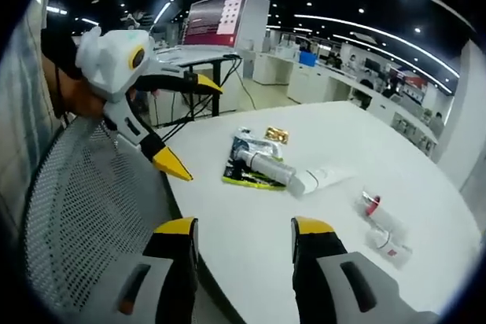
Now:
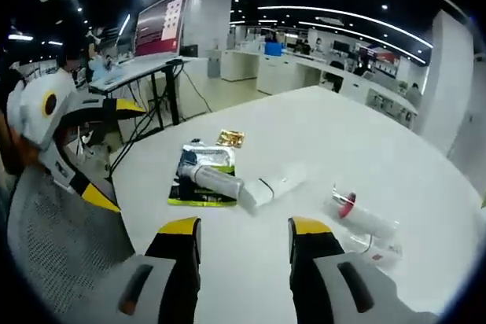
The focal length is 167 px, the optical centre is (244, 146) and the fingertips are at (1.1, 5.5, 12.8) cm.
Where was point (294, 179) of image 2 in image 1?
[333, 176]
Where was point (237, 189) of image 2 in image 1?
[289, 176]
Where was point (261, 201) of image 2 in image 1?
[308, 190]
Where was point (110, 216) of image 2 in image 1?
[158, 185]
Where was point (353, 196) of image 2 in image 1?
[378, 199]
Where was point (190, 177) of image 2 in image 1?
[246, 161]
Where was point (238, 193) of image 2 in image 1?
[289, 180]
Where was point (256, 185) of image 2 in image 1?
[304, 176]
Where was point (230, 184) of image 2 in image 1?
[282, 172]
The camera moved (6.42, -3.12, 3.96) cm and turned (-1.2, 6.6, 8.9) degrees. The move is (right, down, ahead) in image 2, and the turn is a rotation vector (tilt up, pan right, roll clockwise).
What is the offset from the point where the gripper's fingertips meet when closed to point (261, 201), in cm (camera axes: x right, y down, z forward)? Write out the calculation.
Same point in image 1: (308, 190)
Lens distortion: too large to triangulate
Estimated depth ≈ 24.6 cm
Right of the camera ≈ 2.7 cm
Down from the camera ≈ 8.5 cm
Offset = (right, down, depth) − fingertips = (2.7, 8.5, 24.6) − (1.1, 5.5, 12.8) = (1.6, 3.0, 11.8) cm
Is that point where the fingertips would close? no
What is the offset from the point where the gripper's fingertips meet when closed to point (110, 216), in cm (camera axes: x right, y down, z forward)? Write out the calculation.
Same point in image 1: (158, 185)
Lens distortion: too large to triangulate
Estimated depth ≈ 19.6 cm
Right of the camera ≈ -22.8 cm
Down from the camera ≈ 12.0 cm
Offset = (right, down, depth) − fingertips = (-22.8, 12.0, 19.6) − (1.1, 5.5, 12.8) = (-23.9, 6.5, 6.8) cm
Is that point where the fingertips would close? no
